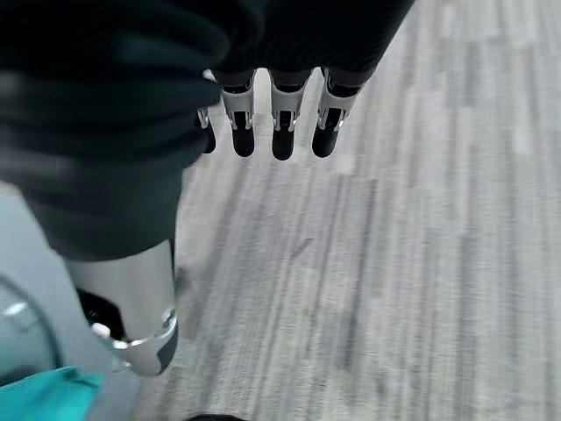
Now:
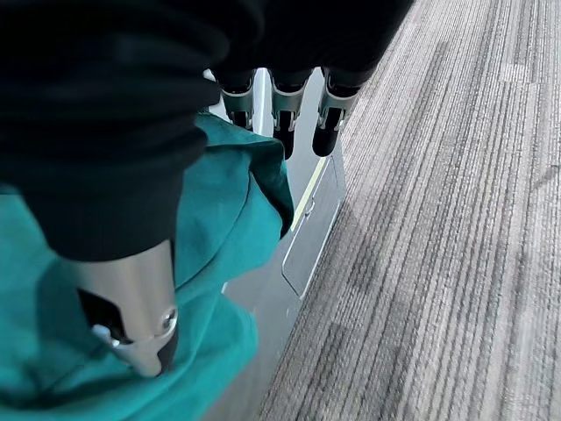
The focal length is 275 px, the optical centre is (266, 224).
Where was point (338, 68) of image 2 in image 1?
on the gripper
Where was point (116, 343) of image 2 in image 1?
on the gripper
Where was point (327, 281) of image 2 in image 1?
hidden
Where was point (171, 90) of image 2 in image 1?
on the gripper
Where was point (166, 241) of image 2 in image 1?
on the gripper
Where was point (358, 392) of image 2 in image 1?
out of view
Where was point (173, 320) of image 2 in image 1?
on the gripper
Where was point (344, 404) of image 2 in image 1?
out of view
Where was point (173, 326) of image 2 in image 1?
on the gripper
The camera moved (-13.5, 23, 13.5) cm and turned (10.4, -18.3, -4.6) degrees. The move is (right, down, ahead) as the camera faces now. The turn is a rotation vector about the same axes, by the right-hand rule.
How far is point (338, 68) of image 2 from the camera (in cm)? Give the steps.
Match in image 1: it moves with the camera, so can't triangulate
Estimated depth ≈ 7.9 cm
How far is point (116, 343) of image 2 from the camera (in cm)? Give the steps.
Match in image 1: it moves with the camera, so can't triangulate
Estimated depth ≈ 6.4 cm
